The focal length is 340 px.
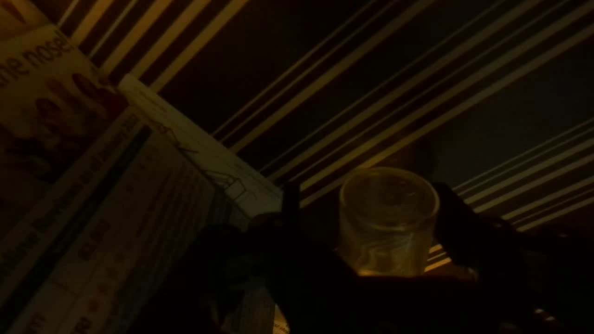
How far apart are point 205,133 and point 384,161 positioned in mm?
87

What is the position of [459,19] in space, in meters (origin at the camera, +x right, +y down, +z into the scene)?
(0.060, -0.055, 0.127)

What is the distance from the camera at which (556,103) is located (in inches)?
5.70

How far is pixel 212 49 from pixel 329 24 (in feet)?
0.155

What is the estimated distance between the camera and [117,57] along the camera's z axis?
140 mm

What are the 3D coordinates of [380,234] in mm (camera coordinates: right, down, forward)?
(33, 27, 140)

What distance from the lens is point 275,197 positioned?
0.592 ft

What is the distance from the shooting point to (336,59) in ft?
0.450

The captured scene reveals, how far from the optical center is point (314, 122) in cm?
15.5

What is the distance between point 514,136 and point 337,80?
0.086 m

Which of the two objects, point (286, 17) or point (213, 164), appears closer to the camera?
point (286, 17)

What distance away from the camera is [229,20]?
0.427 feet

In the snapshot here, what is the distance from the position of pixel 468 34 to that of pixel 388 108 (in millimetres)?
40

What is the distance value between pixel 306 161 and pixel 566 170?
0.126 m

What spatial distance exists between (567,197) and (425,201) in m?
0.087

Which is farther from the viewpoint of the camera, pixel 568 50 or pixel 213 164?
pixel 213 164

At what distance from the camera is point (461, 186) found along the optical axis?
0.173 m

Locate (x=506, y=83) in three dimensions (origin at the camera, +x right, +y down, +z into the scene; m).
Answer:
(0.086, -0.035, 0.140)

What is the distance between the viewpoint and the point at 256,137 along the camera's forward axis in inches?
6.32

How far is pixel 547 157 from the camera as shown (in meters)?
0.161

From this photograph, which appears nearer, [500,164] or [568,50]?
[568,50]
